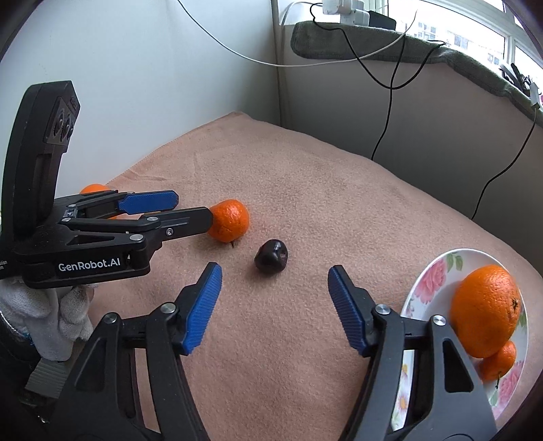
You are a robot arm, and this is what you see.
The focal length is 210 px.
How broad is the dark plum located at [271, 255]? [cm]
2.4 cm.
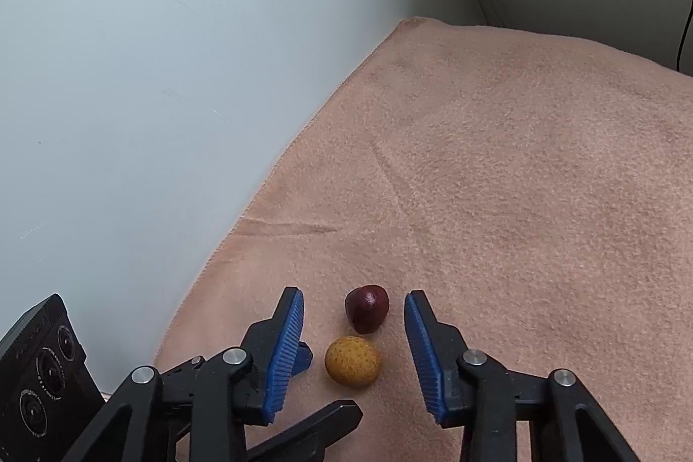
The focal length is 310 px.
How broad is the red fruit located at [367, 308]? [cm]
2.1 cm.
